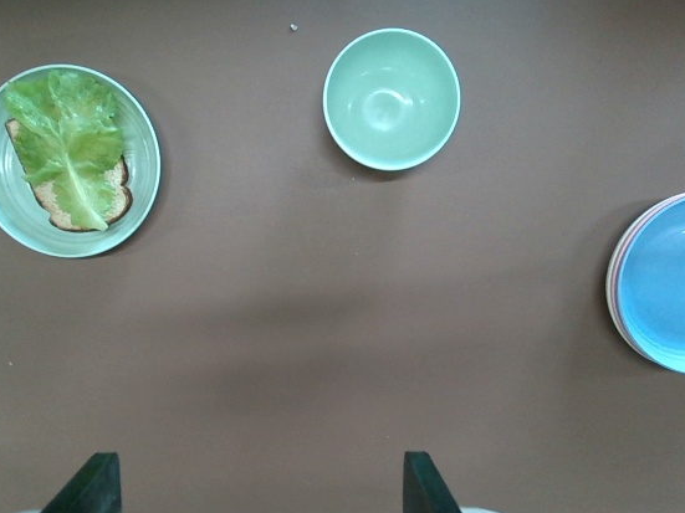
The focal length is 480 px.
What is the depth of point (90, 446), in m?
0.57
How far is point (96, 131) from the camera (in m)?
0.49
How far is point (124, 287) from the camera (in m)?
0.54
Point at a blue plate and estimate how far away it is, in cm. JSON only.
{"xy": [653, 272], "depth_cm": 53.8}
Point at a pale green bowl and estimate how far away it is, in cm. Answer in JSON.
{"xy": [390, 92], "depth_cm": 50.0}
